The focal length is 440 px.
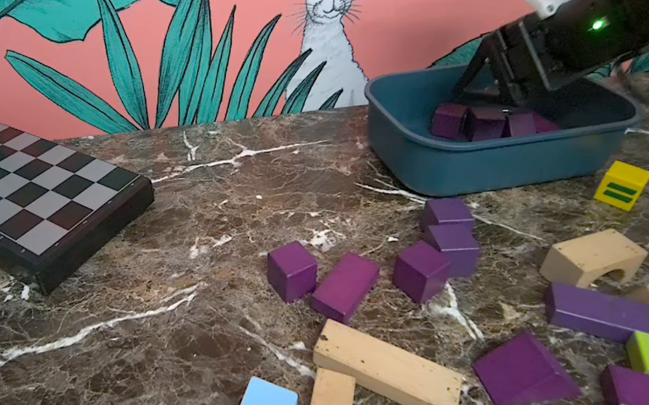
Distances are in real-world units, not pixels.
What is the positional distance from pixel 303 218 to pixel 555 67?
0.249m

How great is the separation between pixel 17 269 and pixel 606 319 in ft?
1.464

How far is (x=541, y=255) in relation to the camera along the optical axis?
42.0cm

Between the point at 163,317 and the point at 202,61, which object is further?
the point at 202,61

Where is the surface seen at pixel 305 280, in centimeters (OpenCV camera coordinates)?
(-1.8, 5.7, 34.7)

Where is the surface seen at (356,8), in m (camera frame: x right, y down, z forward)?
(0.037, -0.244, 0.602)

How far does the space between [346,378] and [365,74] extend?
0.461 metres

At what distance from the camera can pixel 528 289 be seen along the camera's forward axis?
38.8 centimetres

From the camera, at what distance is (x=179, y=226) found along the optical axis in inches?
15.93

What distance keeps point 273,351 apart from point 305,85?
41.0 cm

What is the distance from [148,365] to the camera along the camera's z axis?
29.1 cm

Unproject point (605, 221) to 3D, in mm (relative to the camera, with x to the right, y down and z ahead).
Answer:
(246, 15, 464)

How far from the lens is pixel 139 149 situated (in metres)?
0.506

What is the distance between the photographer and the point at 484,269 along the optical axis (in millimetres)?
402

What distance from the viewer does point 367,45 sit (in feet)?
2.078

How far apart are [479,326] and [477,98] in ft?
0.748

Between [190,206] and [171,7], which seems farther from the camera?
[171,7]

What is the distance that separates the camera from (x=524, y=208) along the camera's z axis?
18.54 inches

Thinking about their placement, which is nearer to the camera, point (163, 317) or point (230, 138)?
point (163, 317)

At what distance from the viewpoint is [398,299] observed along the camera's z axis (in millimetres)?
366

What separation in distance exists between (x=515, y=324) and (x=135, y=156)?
16.19 inches

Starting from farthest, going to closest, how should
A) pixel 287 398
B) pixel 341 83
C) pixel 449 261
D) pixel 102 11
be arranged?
pixel 341 83 > pixel 102 11 > pixel 449 261 > pixel 287 398

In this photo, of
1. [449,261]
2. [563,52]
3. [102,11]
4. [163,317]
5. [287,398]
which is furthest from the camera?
[102,11]
